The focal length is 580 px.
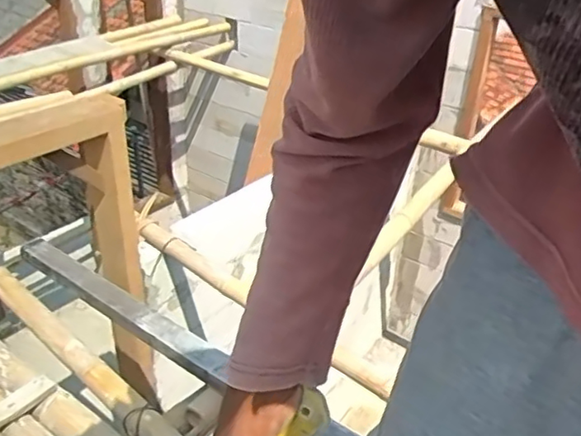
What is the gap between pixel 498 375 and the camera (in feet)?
1.138

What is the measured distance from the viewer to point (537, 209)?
1.095 feet

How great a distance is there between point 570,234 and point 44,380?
3.578 ft

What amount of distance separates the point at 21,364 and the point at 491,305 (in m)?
1.128

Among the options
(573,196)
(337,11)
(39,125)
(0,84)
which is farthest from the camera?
(0,84)

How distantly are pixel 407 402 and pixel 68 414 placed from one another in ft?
2.975

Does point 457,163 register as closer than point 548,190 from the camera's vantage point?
No

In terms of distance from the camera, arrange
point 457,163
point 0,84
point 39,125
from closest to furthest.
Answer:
point 457,163 → point 39,125 → point 0,84

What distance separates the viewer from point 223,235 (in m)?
2.004

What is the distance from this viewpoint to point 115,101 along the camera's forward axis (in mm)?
1404

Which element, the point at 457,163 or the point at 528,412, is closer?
the point at 528,412

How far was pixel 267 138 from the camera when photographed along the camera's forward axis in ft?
8.297

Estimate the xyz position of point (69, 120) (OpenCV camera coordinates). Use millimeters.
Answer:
(-522, -231, 1341)

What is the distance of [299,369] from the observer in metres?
0.424

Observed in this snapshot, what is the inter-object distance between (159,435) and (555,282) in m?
0.965

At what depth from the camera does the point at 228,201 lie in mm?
2068

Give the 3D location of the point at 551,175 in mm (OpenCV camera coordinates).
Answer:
(147, -24, 331)

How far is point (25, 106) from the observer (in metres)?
2.114

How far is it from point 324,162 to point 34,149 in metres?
1.069

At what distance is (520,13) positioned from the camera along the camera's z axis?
18.8 centimetres

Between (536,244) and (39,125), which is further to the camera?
(39,125)

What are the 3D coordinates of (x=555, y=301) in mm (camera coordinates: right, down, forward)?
(147, 47, 327)

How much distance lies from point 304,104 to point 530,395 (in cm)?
21.5
